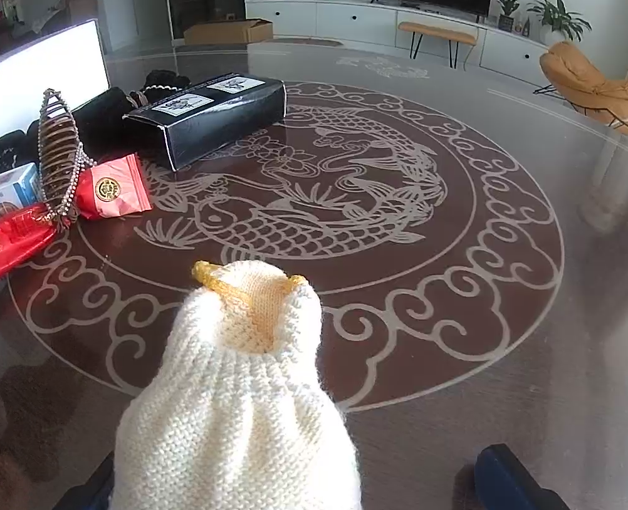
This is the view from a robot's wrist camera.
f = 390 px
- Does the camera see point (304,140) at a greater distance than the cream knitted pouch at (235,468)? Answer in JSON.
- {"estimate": true}
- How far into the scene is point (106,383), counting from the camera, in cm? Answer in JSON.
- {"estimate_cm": 12.3}
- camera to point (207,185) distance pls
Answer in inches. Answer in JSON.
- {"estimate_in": 8.6}
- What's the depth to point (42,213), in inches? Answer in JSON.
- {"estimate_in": 6.2}
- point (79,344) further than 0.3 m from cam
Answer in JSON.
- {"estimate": false}
